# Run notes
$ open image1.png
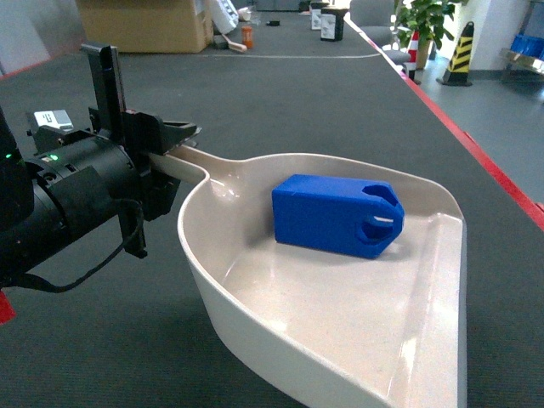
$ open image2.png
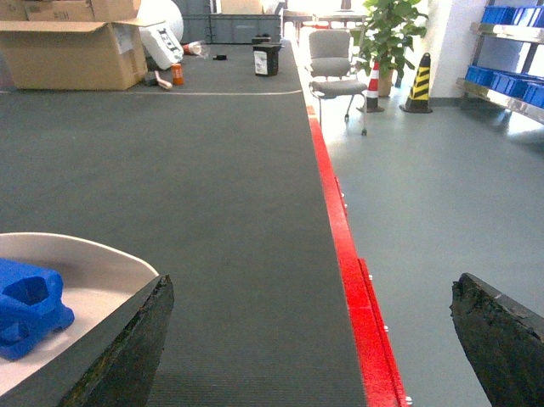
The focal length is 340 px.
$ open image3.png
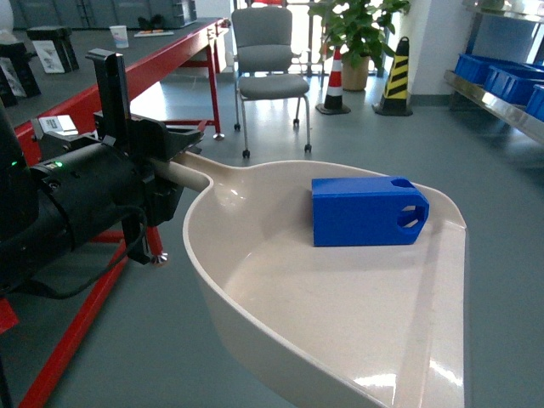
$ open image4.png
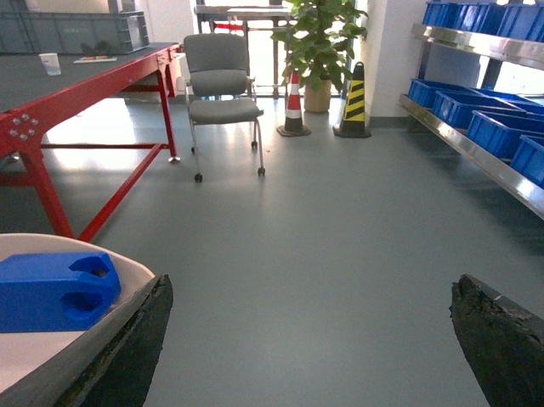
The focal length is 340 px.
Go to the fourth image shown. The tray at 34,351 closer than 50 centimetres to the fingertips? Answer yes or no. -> Yes.
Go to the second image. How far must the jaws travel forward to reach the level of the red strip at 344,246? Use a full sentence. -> Projected onto the approach axis, the distance from the fingertips to the red strip at 344,246 comes to 35.5 centimetres.
